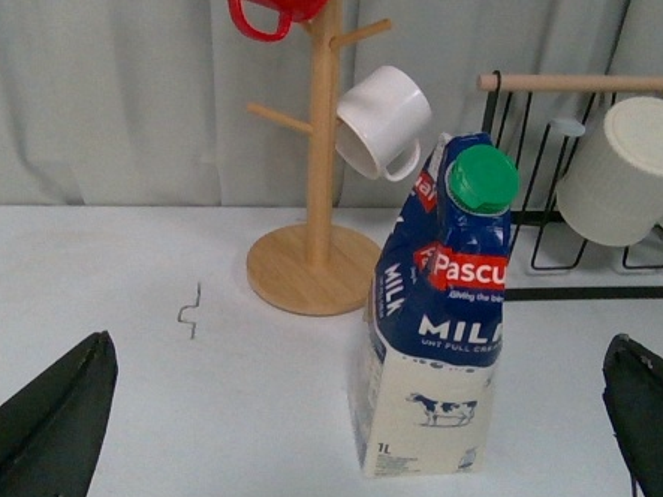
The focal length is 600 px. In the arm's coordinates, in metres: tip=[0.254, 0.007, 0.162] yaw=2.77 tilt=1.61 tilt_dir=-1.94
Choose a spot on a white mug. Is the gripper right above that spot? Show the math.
White mug: at (382, 114)
Going straight down, the gripper lands: below the image
Gap right in the image ≈ 0.062 m
Gap up in the image ≈ 0.367 m
Image right, in the arm's axes = (cos(yaw), sin(yaw)) = (cos(2.77), sin(2.77)) = (-0.932, 0.363)
Image up, in the arm's axes = (-sin(yaw), cos(yaw)) = (-0.363, -0.932)
Move = gap right × image right + gap up × image up = 0.062 × (-0.932, 0.363) + 0.367 × (-0.363, -0.932) = (-0.191, -0.320) m
New position = tip + move = (0.254, 0.007) + (-0.191, -0.320) = (0.063, -0.313) m
Length of the move = √((-0.191)² + (-0.320)²) = 0.373 m
Lined up (within 0.02 m)? 0.373 ≥ 0.02, so no
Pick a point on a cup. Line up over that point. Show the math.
Cup: at (635, 165)
Going straight down, the gripper lands: below the image
Gap right in the image ≈ 0.231 m
Gap up in the image ≈ 0.302 m
Image right, in the arm's axes = (cos(yaw), sin(yaw)) = (cos(2.77), sin(2.77)) = (-0.932, 0.363)
Image up, in the arm's axes = (-sin(yaw), cos(yaw)) = (-0.363, -0.932)
Move = gap right × image right + gap up × image up = 0.231 × (-0.932, 0.363) + 0.302 × (-0.363, -0.932) = (-0.325, -0.198) m
New position = tip + move = (0.254, 0.007) + (-0.325, -0.198) = (-0.071, -0.191) m
Length of the move = √((-0.325)² + (-0.198)²) = 0.381 m
Lined up already (within 0.02 m)? 0.381 ≥ 0.02, so no
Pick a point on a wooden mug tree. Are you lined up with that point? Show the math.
Wooden mug tree: at (313, 267)
Going straight down, the gripper lands: below the image
Gap right in the image ≈ 0.015 m
Gap up in the image ≈ 0.362 m
Image right, in the arm's axes = (cos(yaw), sin(yaw)) = (cos(2.77), sin(2.77)) = (-0.932, 0.363)
Image up, in the arm's axes = (-sin(yaw), cos(yaw)) = (-0.363, -0.932)
Move = gap right × image right + gap up × image up = 0.015 × (-0.932, 0.363) + 0.362 × (-0.363, -0.932) = (-0.145, -0.332) m
New position = tip + move = (0.254, 0.007) + (-0.145, -0.332) = (0.109, -0.325) m
Length of the move = √((-0.145)² + (-0.332)²) = 0.362 m
Lined up (within 0.02 m)? 0.362 ≥ 0.02, so no
